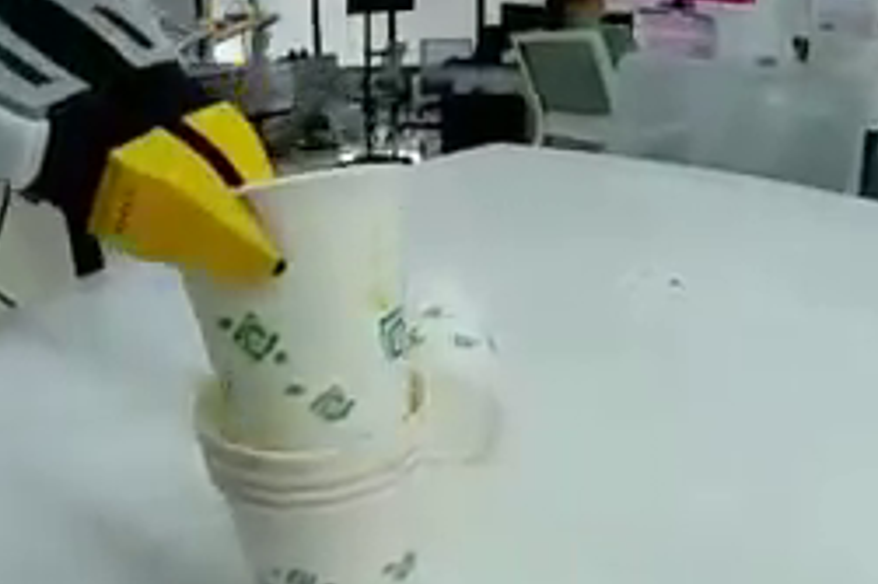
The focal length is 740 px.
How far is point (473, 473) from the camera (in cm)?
31.8
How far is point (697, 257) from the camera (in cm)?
53.6
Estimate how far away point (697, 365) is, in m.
0.394
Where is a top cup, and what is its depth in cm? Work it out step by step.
Pixel: (306, 344)
Edge pixels: (194, 307), (404, 307)
Size in the image = 404 - 194 = 210 px
Physical size ≈ 5.5 cm
Distance from the camera = focal length × physical size / size in the image = 740 × 5.5 / 210 = 19.4 cm
